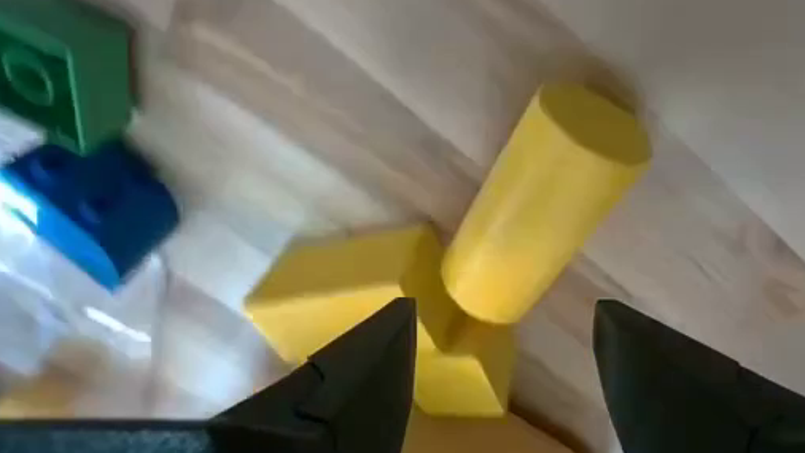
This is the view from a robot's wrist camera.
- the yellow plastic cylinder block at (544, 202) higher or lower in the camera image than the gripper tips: higher
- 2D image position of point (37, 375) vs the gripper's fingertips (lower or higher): lower
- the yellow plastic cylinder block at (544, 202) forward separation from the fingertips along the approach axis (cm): 1.4
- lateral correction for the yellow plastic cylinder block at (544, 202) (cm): right: 0.8
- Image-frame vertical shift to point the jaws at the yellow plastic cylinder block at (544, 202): up
